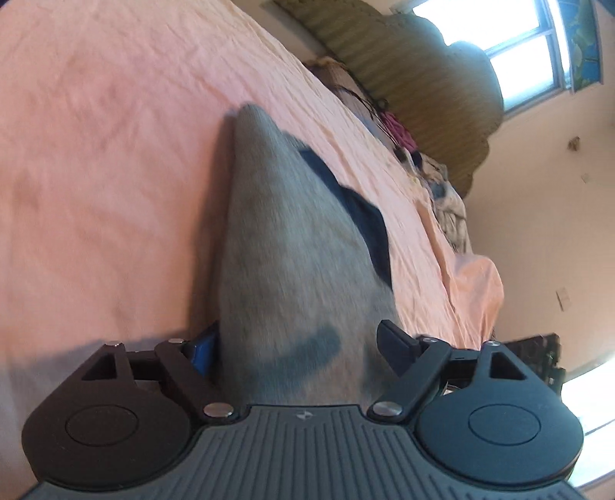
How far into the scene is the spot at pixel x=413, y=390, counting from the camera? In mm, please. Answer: Estimated at 68 millimeters.
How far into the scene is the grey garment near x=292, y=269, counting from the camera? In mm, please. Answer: 150 millimeters or so.
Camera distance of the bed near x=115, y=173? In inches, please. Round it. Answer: It's 5 inches away.
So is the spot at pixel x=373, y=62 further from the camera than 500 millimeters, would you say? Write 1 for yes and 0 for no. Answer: 1
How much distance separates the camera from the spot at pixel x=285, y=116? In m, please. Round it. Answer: The depth is 0.33 meters.
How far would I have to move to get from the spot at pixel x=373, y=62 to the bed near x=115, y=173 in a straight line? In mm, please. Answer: 1353 millimeters or so.
